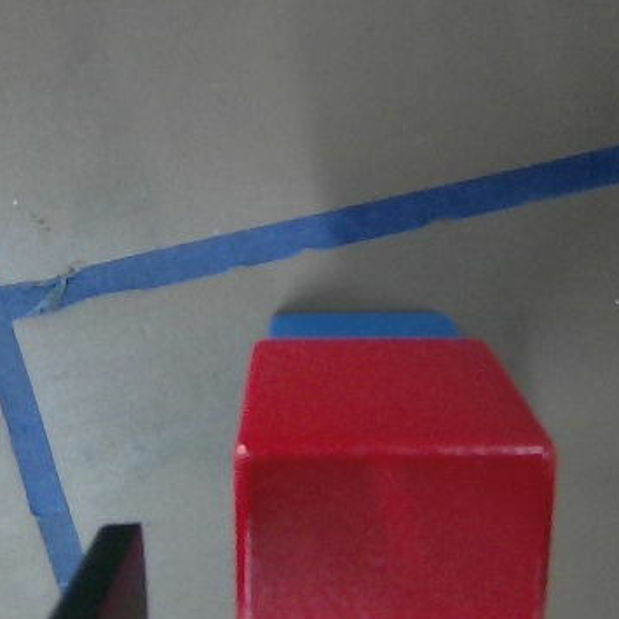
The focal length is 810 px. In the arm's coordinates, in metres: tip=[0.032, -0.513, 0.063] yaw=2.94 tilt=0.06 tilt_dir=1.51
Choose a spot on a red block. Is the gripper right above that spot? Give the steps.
Red block: at (394, 462)
Where the gripper would land: (384, 543)
Gap right in the picture: about 0.001 m
Gap up in the picture: about 0.027 m
Picture right, in the arm's axes = (cos(yaw), sin(yaw)) = (cos(2.94), sin(2.94)) = (-0.980, 0.200)
Picture up, in the arm's axes = (-sin(yaw), cos(yaw)) = (-0.200, -0.980)
Move = gap right * picture right + gap up * picture up = 0.001 * (-0.980, 0.200) + 0.027 * (-0.200, -0.980) = (-0.006, -0.026) m
Target = tip + move = (0.032, -0.513) + (-0.006, -0.026) = (0.026, -0.539) m
Distance to move = sqrt((-0.006)^2 + (-0.026)^2) = 0.027 m
Lined up (within 0.02 m)? 0.027 >= 0.02, so no
